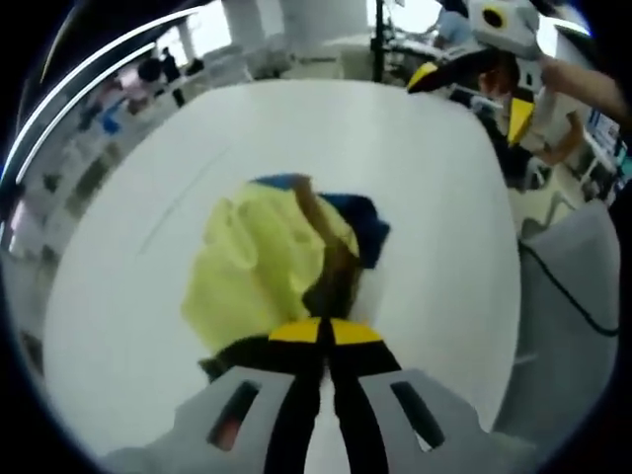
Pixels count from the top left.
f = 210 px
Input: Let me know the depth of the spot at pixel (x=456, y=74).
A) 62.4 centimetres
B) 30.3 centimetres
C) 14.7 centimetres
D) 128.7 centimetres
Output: C
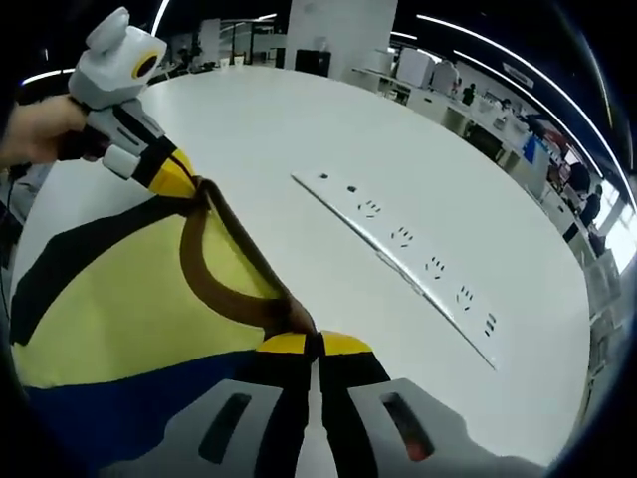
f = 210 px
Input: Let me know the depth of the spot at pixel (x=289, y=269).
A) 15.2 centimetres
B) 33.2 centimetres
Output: A
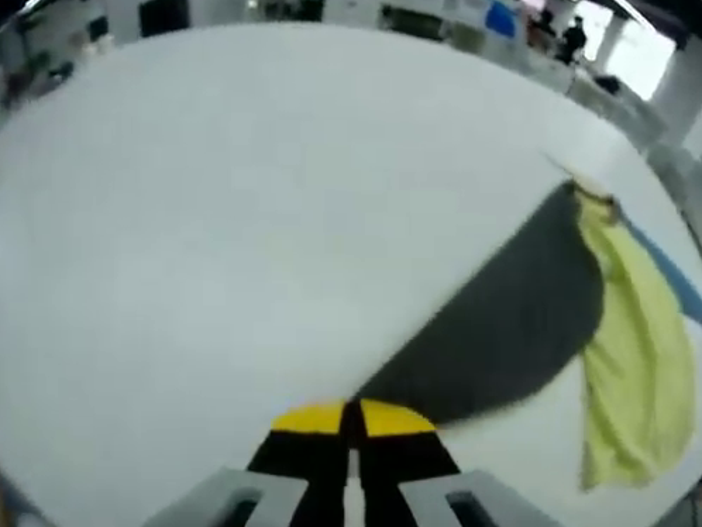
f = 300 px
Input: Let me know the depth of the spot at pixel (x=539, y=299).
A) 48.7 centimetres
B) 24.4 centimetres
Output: B
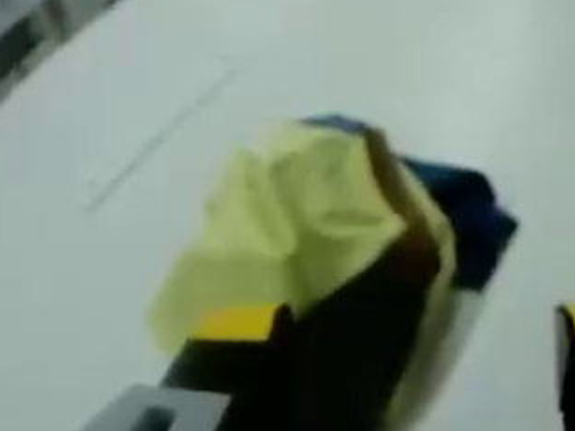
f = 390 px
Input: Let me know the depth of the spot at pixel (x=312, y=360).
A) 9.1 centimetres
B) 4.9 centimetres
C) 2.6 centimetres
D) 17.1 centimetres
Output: D
